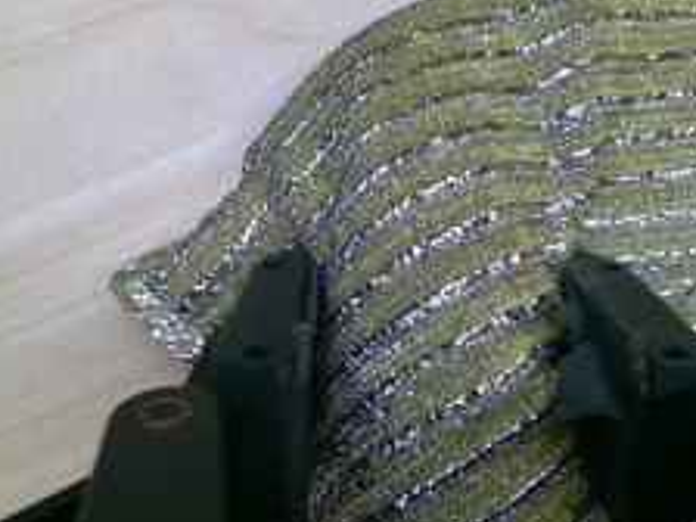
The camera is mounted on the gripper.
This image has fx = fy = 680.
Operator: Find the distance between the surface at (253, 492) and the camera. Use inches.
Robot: 3.0 in
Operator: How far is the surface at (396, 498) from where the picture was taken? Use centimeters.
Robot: 8.0 cm
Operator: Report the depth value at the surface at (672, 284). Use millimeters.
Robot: 94 mm
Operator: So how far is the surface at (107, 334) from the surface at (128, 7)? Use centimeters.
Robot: 6.3 cm
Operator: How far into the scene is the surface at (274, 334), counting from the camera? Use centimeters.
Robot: 7.9 cm
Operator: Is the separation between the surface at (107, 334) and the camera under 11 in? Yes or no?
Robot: yes
